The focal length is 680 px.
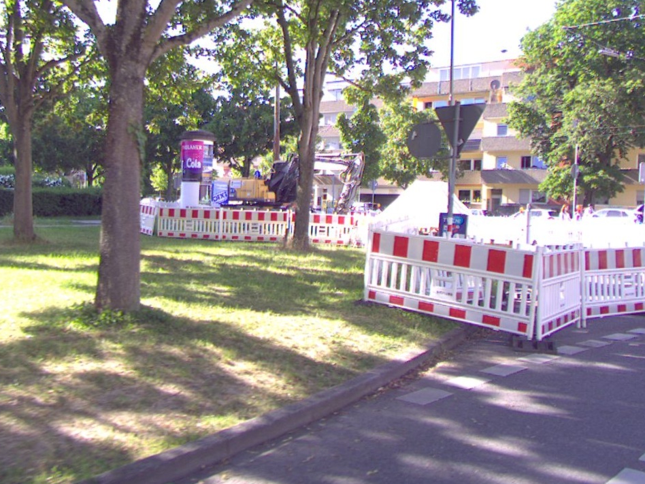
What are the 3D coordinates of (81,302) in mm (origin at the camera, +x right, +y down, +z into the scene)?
(-2887, 713, 7825)

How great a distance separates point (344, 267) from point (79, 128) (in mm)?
43360

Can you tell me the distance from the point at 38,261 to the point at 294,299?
5696 mm

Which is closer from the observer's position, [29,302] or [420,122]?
[29,302]

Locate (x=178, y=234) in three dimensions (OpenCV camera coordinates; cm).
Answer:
(-460, -22, 2123)

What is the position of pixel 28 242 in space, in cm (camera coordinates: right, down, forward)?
(-733, 4, 1600)

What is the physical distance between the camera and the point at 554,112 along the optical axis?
56.7 metres

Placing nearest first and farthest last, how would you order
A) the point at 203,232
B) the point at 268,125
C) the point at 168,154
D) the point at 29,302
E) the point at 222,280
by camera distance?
1. the point at 29,302
2. the point at 222,280
3. the point at 203,232
4. the point at 268,125
5. the point at 168,154

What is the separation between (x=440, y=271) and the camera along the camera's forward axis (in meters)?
10.0

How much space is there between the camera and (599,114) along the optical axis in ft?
160

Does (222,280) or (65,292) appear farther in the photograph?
(222,280)

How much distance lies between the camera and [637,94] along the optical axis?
2030 inches

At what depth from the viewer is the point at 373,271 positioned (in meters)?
9.42

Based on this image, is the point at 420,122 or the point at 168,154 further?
the point at 168,154

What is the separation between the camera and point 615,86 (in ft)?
158

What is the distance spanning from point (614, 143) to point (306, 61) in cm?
4245

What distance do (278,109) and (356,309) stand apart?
28246 millimetres

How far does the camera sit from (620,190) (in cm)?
5202

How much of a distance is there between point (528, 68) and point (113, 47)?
192 ft

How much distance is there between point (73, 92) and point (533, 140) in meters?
41.2

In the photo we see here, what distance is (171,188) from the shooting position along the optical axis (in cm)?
4911

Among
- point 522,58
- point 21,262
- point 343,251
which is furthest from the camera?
point 522,58

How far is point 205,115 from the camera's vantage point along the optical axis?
158 feet
